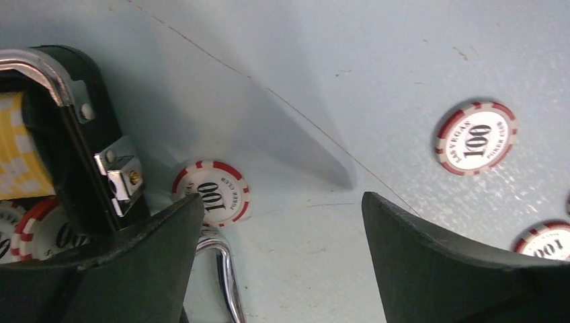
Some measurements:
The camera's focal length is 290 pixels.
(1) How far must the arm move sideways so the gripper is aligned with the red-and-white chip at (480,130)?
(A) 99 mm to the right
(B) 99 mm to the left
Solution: A
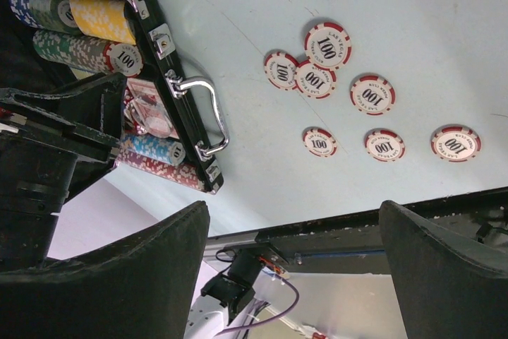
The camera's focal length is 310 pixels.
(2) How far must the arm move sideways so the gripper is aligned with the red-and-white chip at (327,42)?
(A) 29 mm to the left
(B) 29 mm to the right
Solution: B
